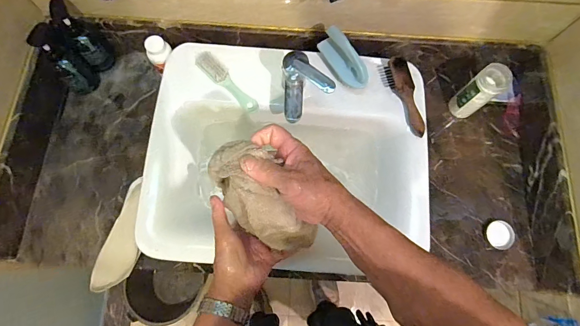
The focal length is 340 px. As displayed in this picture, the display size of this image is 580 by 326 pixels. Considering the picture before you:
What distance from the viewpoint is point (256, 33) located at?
73.6 cm

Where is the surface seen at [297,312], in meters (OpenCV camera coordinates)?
(0.027, 0.557, 1.262)

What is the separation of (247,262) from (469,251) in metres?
0.494

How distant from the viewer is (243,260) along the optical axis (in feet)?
1.572

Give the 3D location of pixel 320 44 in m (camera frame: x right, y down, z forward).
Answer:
(0.061, -0.239, 0.682)

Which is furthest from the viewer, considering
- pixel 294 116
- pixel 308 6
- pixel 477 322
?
pixel 308 6

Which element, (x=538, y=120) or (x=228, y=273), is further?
(x=538, y=120)

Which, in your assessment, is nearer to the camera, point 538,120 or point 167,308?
point 538,120

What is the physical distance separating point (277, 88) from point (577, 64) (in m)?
0.568

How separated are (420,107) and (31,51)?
810 millimetres

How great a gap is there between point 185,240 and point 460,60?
70.9 centimetres

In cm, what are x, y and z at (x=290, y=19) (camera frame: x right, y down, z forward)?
(0.1, -29.8, 70.1)

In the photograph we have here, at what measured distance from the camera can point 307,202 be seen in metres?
0.380

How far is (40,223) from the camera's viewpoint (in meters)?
0.707

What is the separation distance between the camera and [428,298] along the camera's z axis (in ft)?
1.187

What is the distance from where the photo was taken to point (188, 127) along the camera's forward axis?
678mm

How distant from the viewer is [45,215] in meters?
0.709

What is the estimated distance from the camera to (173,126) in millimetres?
664

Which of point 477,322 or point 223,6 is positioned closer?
point 477,322

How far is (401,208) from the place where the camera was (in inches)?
26.27

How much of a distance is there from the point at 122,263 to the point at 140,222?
11.9 cm

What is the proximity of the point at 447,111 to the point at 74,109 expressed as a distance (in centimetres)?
85.9

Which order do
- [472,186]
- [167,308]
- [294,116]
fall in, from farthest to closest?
[167,308]
[472,186]
[294,116]
